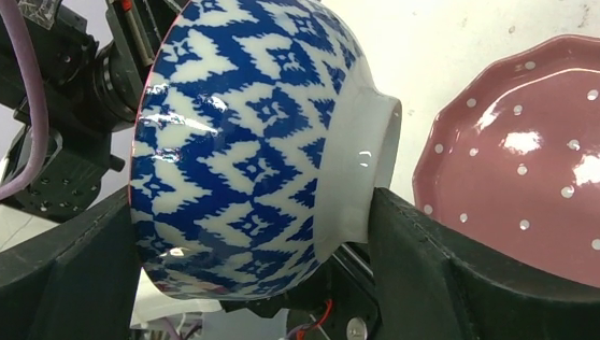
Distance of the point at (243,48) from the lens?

~4.8 inches

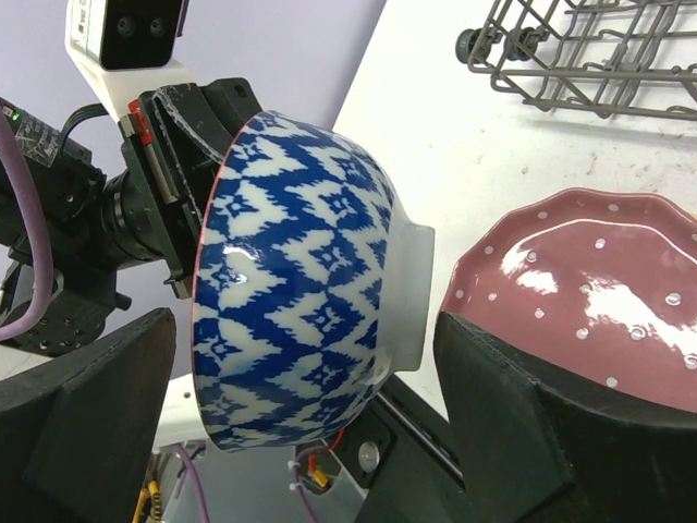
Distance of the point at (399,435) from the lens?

~19.0 inches

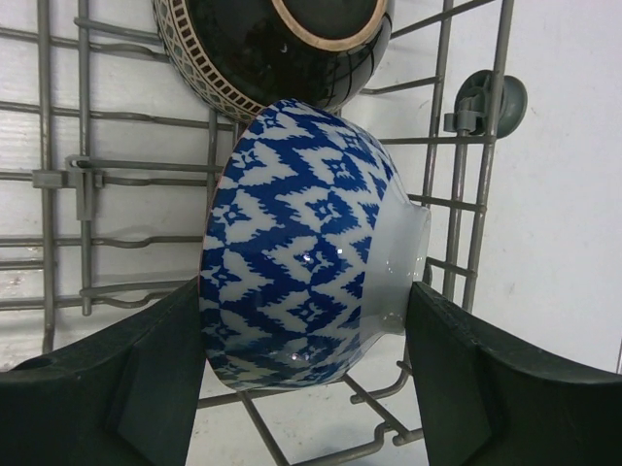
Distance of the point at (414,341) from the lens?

~5.0 inches

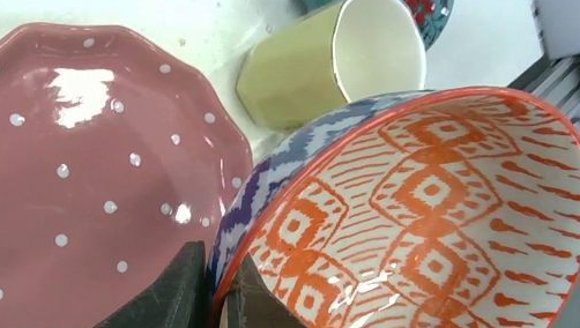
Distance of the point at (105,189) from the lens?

~10.2 inches

